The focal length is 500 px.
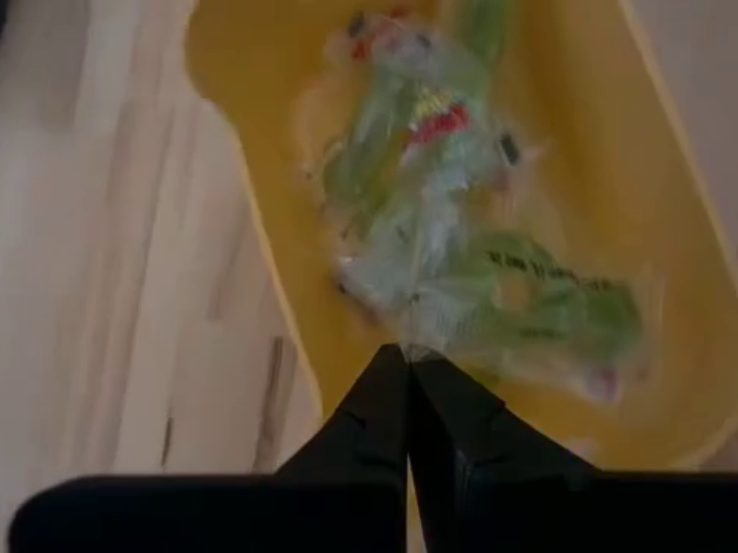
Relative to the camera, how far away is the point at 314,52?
16.1 centimetres

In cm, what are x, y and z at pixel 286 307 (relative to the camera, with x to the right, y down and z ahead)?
(-2.4, 0.9, 14.5)

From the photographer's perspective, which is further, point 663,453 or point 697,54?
point 697,54

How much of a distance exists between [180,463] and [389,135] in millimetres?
147

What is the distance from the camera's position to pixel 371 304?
14.9 cm

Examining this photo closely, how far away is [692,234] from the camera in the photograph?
0.111 metres

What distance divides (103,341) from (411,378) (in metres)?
0.163

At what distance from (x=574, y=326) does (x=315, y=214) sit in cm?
8.5

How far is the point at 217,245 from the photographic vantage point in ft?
0.630

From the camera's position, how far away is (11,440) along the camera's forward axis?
0.208m

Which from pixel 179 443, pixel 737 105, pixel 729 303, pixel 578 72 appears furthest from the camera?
pixel 179 443

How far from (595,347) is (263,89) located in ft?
0.400

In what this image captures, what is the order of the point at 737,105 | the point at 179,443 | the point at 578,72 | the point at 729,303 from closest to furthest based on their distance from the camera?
1. the point at 729,303
2. the point at 578,72
3. the point at 737,105
4. the point at 179,443

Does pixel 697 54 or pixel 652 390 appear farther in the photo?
pixel 697 54

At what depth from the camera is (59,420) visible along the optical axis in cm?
20.4

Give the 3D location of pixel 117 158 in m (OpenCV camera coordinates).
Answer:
(-0.105, -0.049, 0.202)

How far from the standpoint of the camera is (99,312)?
202 mm

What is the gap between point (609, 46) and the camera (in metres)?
0.117

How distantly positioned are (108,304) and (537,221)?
0.552ft

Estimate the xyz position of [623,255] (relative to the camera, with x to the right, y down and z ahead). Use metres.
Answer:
(0.064, -0.005, 0.128)

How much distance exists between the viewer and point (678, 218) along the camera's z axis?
113mm

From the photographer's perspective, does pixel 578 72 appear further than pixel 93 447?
No

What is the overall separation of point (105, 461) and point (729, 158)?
9.91 inches
